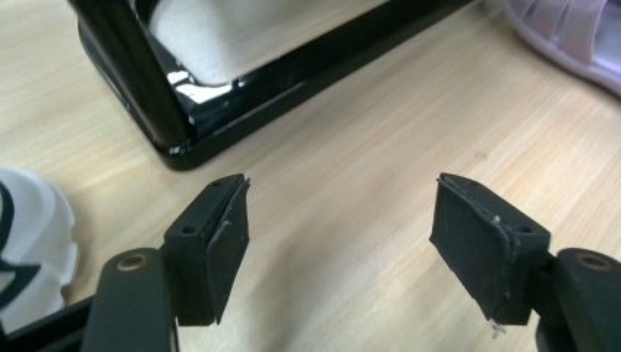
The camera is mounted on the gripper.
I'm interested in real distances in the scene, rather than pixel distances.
> Next, the distance between point (561, 185) and point (516, 109). Reply in plain English.
From point (561, 185) to point (516, 109) it is 4.9 cm.
> Which is nearer to the camera, would you say: point (343, 145) or point (188, 332)? Reply in plain English.
Between point (188, 332) and point (343, 145), the nearer to the camera turns out to be point (188, 332).
> I'd like to know which is nearer the camera: point (598, 109) or point (561, 185). Reply in plain English.
Checking point (598, 109) against point (561, 185), the one with less depth is point (561, 185).
> Say the depth of point (516, 109). Reply in plain English.
Point (516, 109) lies at roughly 17.3 cm from the camera.
> depth from camera for point (296, 118)
Reply in plain English.
From the lens, point (296, 118) is about 17.2 cm away.
> 20 cm: is point (12, 245) farther than that from the camera?
No
